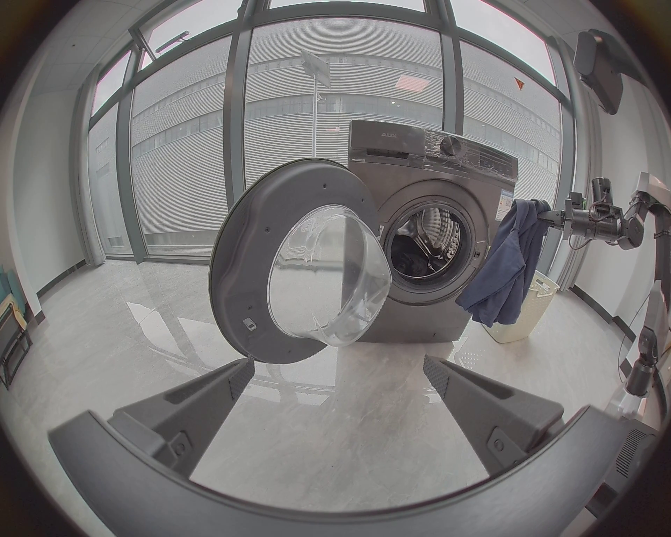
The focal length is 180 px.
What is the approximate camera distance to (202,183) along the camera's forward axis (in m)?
1.178

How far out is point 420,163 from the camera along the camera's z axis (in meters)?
0.444

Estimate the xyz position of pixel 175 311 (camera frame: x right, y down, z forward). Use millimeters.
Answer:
(-980, 268, 869)

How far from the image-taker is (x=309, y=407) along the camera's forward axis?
1.693 ft

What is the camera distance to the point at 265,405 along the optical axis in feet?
1.654

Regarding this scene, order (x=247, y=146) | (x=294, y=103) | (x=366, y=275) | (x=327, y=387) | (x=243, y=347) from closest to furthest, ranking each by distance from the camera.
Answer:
(x=243, y=347), (x=366, y=275), (x=327, y=387), (x=294, y=103), (x=247, y=146)

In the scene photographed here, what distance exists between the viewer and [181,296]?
1.010 m

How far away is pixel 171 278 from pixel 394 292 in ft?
5.552

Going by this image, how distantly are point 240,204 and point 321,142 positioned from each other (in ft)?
3.822

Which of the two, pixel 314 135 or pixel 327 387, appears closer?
pixel 327 387

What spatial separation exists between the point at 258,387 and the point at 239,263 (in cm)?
57.6

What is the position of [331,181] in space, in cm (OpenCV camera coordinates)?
(-0.7, -15.3, 30.5)

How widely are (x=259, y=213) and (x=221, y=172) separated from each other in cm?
133.6

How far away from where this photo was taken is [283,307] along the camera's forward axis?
0.304 meters

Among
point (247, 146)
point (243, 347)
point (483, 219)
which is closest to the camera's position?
point (243, 347)

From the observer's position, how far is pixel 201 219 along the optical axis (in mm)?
1321

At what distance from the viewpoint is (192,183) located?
3.853 feet

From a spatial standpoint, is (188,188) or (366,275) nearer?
(366,275)

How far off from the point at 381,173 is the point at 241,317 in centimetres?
49.3

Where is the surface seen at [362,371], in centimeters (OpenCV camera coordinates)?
(10.9, 41.2, 65.4)

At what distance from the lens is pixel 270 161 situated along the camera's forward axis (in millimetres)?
1154

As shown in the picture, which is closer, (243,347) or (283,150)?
(243,347)

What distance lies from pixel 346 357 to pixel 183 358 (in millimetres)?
736
